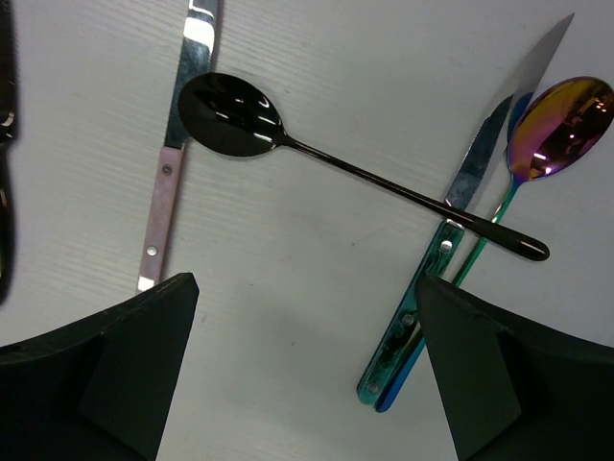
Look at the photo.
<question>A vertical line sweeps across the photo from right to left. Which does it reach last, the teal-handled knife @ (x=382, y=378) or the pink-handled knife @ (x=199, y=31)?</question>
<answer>the pink-handled knife</answer>
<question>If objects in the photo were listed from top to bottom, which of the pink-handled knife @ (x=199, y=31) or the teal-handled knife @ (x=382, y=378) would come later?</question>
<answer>the teal-handled knife</answer>
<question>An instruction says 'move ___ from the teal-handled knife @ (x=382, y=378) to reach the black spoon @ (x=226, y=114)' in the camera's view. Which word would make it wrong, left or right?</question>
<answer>right</answer>
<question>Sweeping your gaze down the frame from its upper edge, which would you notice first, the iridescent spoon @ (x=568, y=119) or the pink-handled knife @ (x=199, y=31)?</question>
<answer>the pink-handled knife</answer>
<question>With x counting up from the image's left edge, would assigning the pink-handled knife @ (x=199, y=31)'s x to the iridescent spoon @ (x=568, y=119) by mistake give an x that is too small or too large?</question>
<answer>too small</answer>
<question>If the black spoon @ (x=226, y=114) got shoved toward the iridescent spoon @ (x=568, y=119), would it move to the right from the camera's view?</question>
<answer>yes</answer>
